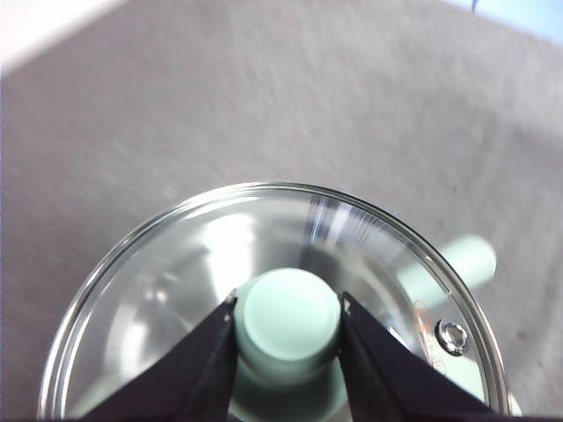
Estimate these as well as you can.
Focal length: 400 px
Prompt: Measure how far the spot at pixel (283, 345) and the mint-green knob at pixel (290, 316) are from each other.
Response: 0.8 cm

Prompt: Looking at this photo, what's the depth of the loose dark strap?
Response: I can't answer that: there isn't a loose dark strap in the photo.

